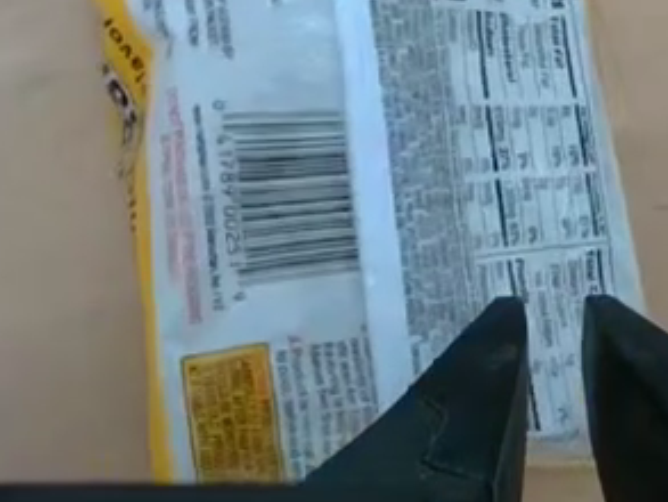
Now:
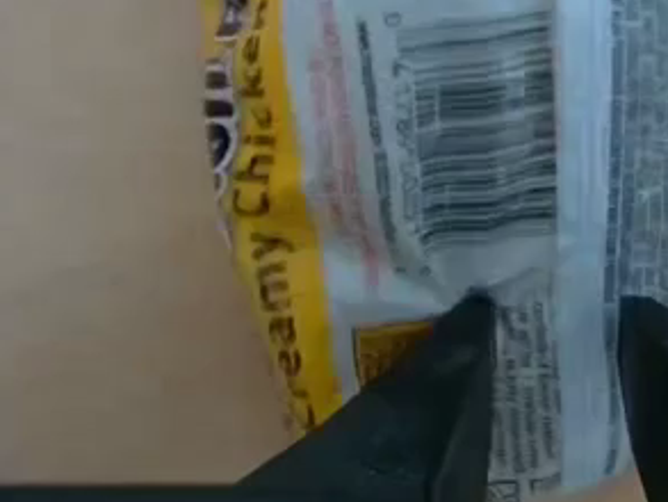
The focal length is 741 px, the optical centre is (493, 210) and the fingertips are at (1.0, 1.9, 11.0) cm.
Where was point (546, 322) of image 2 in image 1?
[362, 355]
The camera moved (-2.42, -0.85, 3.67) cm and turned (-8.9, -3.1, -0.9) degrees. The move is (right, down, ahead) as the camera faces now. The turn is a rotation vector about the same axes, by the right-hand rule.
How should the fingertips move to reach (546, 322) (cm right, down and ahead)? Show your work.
Same point in image 1: (362, 355)
Lens distortion: small
Without the rotation = (362, 355) rotated by (8.9, 3.1, 0.9) degrees = (404, 236)
Disparity in x = 404 - 546 = -142 px
Pixels from centre = 404 - 493 = -89 px
Depth = (focal length * move right - pixels from centre * move ahead) / disparity = (741 * (-2.42) - (-89) * 3.67) / (-142) = (-1793.22 - (-326.63)) / (-142) = -1466.59 / (-142) = 10.3 cm
Right of the camera = (x - centre x) * depth / focal length = (546 - 493) * 10.3 / 741 = 0.7 cm
Down from the camera = (y - centre y) * depth / focal length = (322 - 210) * 10.3 / 741 = 1.6 cm
Offset = (right, down, depth) - fingertips = (0.7, 1.6, 10.3) - (1.0, 1.9, 11.0) = (-0.3, -0.3, -0.7) cm
If I closed now, would that point be between the fingertips? yes
